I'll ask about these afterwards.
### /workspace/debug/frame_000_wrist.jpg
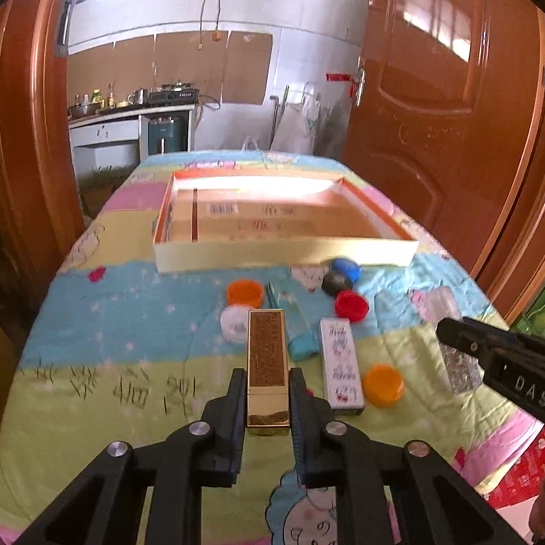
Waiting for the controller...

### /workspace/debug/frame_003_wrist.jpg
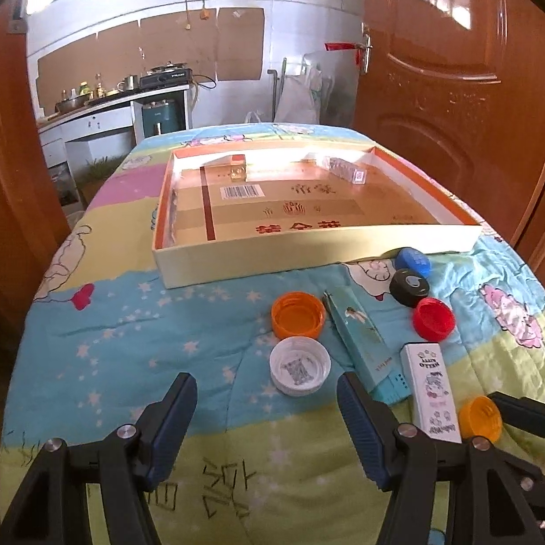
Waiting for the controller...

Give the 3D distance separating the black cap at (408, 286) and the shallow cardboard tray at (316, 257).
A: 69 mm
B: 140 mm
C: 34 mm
A
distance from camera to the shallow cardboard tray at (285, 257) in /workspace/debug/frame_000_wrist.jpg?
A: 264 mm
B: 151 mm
A
